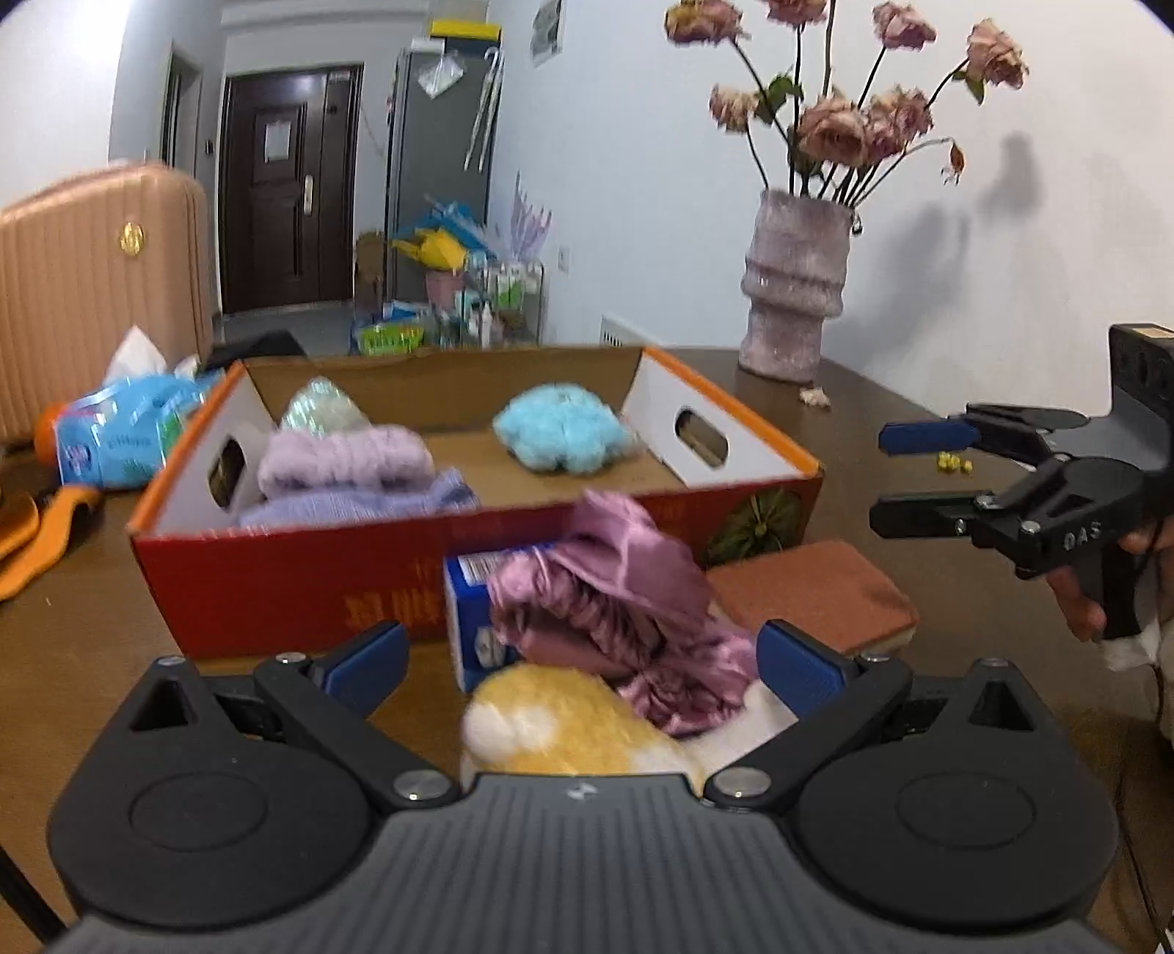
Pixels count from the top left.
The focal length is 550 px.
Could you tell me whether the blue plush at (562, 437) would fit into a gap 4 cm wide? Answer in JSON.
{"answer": false}
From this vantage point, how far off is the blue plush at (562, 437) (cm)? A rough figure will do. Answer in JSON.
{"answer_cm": 38}
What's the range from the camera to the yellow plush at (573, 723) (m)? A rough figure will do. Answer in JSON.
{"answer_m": 0.14}
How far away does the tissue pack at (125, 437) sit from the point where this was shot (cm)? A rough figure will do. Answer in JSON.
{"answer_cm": 28}
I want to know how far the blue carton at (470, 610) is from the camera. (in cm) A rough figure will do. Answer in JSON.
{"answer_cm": 19}
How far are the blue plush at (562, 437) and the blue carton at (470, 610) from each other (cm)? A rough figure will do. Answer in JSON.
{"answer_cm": 20}
